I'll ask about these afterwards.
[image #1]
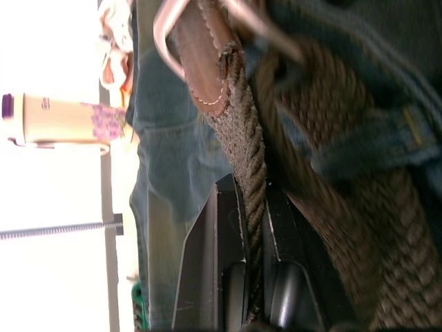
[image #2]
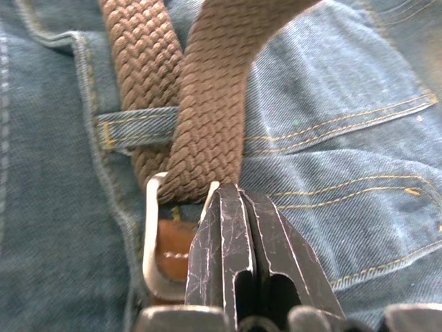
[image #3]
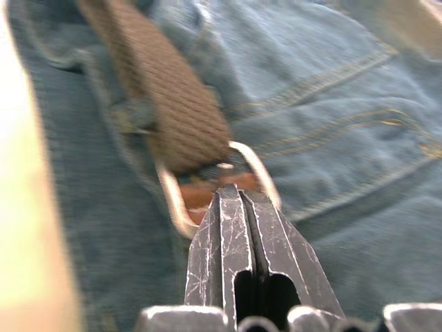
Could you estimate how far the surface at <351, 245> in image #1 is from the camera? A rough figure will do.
The camera sees the surface at <351, 245> in image #1 at a depth of 80 mm.

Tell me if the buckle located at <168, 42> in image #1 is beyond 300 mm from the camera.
No

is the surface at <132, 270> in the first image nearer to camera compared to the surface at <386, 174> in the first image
No

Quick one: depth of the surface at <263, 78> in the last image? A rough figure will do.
Judging by eye, the surface at <263, 78> in the last image is 171 mm from the camera.

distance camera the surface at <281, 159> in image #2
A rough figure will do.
Measured from the camera, the surface at <281, 159> in image #2 is 126 mm away.

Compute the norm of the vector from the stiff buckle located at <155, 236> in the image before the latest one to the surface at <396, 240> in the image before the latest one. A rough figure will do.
The direct distance between the stiff buckle located at <155, 236> in the image before the latest one and the surface at <396, 240> in the image before the latest one works out to 110 mm.

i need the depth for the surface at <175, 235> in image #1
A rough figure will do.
From the lens, the surface at <175, 235> in image #1 is about 274 mm away.

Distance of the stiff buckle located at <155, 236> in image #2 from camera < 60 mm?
No

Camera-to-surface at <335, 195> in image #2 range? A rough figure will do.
The camera is separated from the surface at <335, 195> in image #2 by 127 mm.

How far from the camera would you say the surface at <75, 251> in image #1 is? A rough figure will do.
Relative to the camera, the surface at <75, 251> in image #1 sits at a depth of 659 mm.

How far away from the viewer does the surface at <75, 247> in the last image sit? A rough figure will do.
Looking through the camera, the surface at <75, 247> in the last image is about 104 mm away.

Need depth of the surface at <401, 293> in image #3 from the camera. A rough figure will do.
The surface at <401, 293> in image #3 has a depth from the camera of 115 mm.

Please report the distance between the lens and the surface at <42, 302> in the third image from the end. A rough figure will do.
The camera sees the surface at <42, 302> in the third image from the end at a depth of 613 mm.

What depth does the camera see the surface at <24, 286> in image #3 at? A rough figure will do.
The camera sees the surface at <24, 286> in image #3 at a depth of 96 mm.

